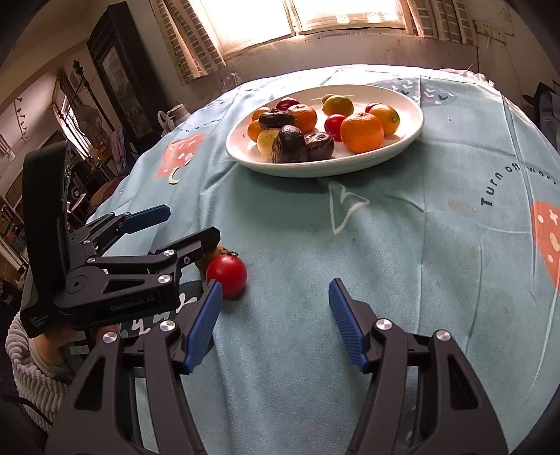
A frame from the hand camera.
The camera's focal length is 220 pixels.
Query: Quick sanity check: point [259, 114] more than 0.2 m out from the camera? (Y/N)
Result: Y
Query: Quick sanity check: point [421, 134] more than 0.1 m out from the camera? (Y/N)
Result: Y
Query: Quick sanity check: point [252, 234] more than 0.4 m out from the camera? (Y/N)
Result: N
